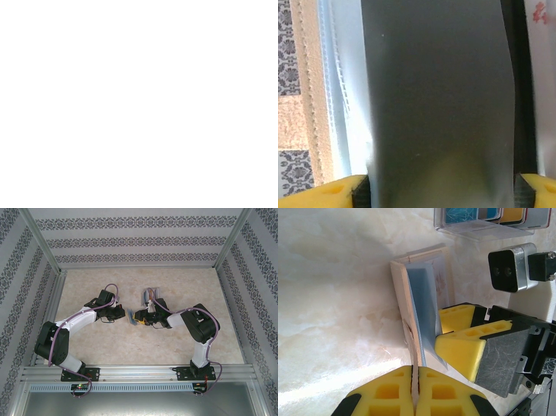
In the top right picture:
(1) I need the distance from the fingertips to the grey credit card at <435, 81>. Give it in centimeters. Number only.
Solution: 3.5
